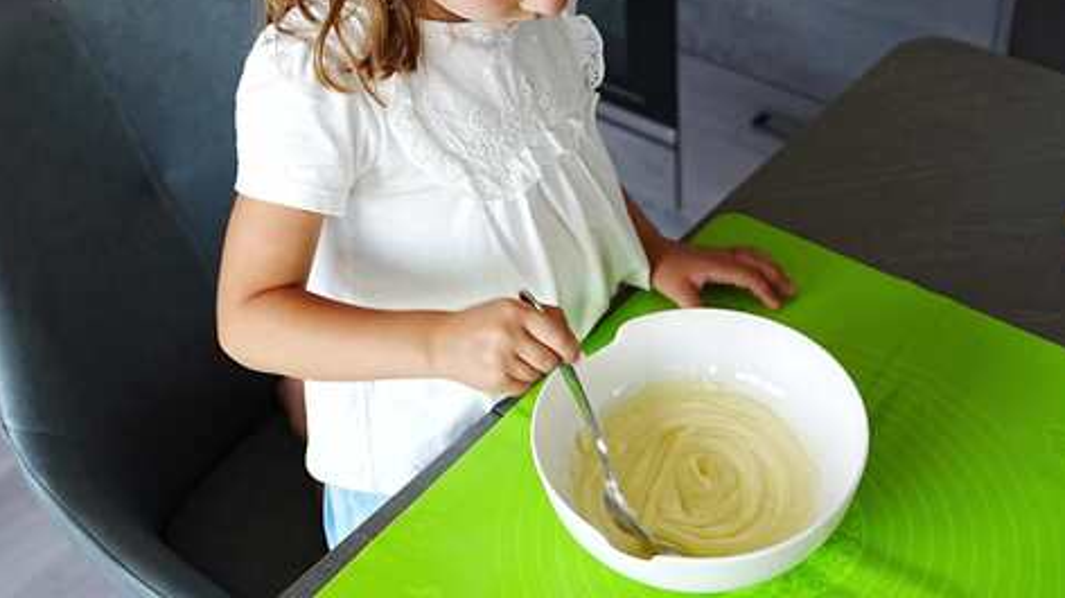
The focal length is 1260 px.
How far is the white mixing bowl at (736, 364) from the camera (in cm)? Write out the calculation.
Edge pixels: (532, 450), (870, 450)
Physical size ≈ 20.8 cm
Size in pixels = 870 − 532 = 338 px
Distance = focal length × physical size / size in pixels = 1260 × 20.8 / 338 = 77.5 cm
